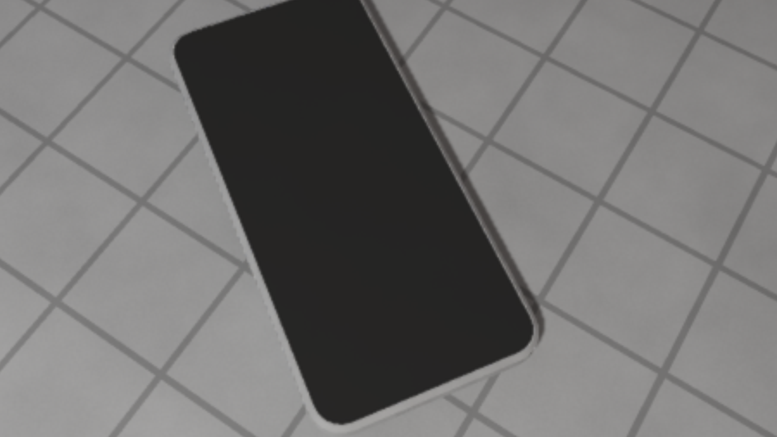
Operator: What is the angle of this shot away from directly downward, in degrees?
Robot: 26 deg
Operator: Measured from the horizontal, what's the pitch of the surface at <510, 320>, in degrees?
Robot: 0 deg
